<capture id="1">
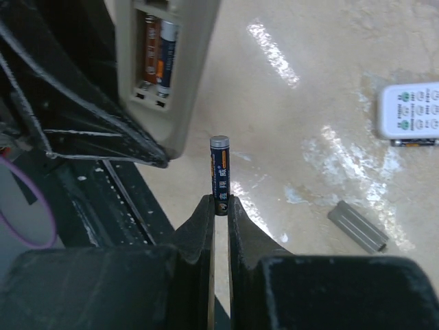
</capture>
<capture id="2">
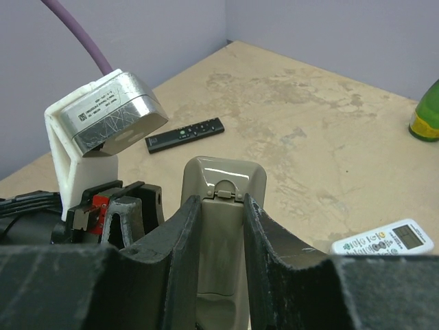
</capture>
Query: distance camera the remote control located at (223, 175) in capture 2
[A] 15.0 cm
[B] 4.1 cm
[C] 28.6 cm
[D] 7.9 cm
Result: [A]
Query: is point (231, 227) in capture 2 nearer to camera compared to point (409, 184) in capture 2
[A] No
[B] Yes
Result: [B]
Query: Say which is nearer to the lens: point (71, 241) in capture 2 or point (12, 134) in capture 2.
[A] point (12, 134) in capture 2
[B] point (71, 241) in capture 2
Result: [B]
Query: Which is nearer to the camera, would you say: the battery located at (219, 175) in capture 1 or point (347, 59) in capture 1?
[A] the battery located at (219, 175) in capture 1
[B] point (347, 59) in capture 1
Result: [A]
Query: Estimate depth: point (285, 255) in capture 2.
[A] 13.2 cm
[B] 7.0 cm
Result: [B]
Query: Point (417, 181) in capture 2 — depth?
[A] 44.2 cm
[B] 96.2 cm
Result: [A]
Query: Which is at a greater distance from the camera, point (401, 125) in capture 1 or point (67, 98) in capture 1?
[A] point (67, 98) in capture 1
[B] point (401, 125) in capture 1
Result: [B]
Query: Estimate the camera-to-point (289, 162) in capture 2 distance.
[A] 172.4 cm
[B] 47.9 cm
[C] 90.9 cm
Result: [B]
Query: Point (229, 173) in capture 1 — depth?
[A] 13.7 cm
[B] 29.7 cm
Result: [A]
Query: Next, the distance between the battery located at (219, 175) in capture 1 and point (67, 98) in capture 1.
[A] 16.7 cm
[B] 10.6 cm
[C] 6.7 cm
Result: [B]
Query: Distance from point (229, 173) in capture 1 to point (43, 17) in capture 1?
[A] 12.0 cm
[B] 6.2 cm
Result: [A]
